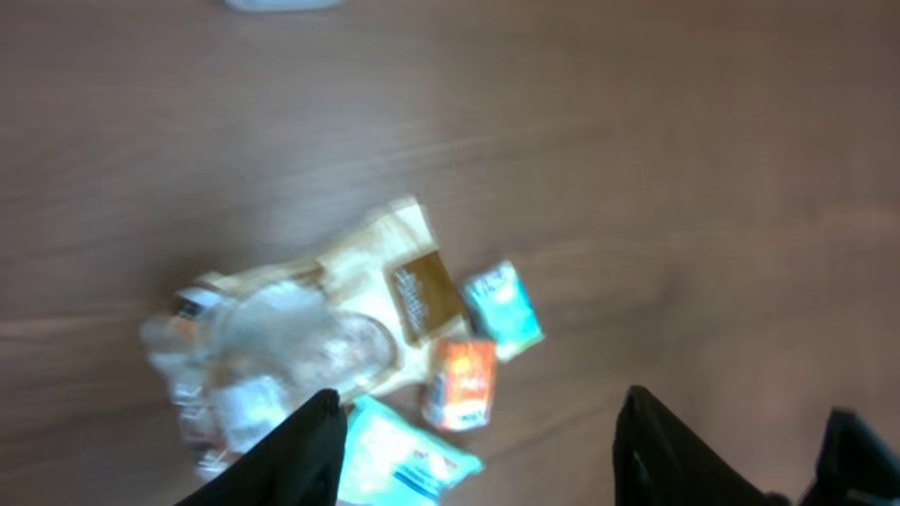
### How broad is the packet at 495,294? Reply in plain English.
The packet at 495,294: about 5.1 cm.

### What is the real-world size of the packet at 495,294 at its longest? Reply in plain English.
I'd guess 7.9 cm.

